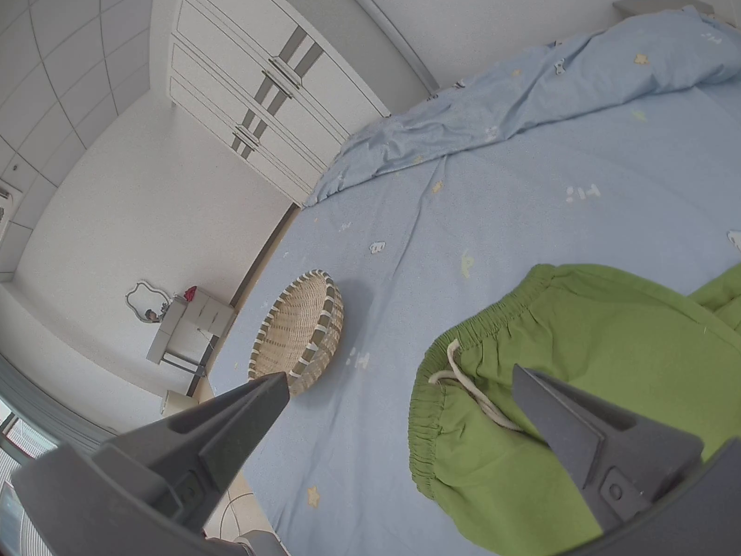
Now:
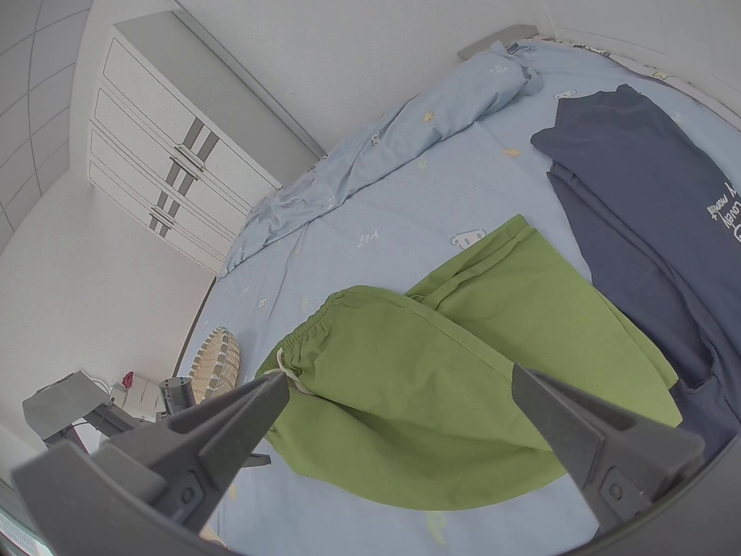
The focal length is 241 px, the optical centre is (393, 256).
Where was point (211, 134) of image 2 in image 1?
[315, 45]
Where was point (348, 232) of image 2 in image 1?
[537, 178]
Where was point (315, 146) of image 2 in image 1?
[428, 78]
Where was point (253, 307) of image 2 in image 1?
[362, 250]
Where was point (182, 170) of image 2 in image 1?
[275, 87]
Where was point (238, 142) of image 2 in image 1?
[346, 57]
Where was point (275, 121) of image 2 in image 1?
[386, 43]
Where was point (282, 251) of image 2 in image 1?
[407, 185]
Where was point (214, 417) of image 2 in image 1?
on the gripper
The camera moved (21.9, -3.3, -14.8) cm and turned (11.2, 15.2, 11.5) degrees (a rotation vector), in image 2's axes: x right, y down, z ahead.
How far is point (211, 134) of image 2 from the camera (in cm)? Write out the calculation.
Match in image 1: (315, 45)
Lens distortion: too large to triangulate
Depth by eye ≈ 106.0 cm
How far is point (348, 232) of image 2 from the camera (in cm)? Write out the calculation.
Match in image 1: (537, 178)
Lens distortion: too large to triangulate
Depth by eye ≈ 57.1 cm
